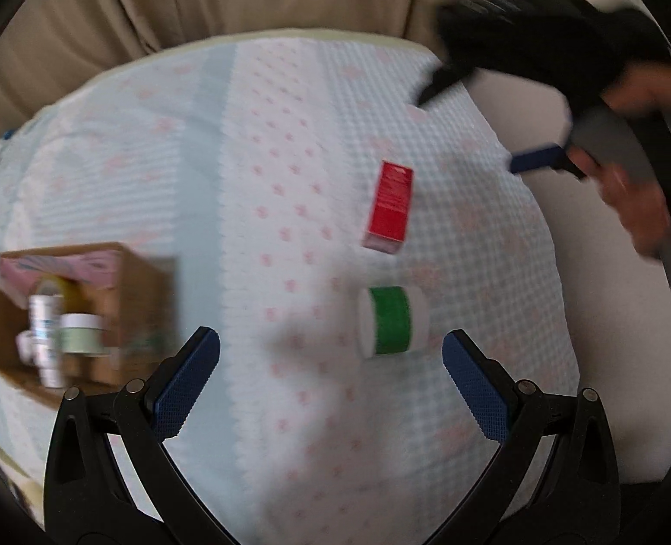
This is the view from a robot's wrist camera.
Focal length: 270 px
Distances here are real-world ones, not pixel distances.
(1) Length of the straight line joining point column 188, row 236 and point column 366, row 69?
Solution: About 17.8 inches
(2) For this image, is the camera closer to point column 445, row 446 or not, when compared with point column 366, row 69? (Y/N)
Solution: Y
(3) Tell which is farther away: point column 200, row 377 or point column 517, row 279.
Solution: Point column 517, row 279
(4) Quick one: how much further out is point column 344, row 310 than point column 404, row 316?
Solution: About 2.3 inches
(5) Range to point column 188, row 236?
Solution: About 11.4 inches
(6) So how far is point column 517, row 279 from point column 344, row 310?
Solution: About 9.9 inches
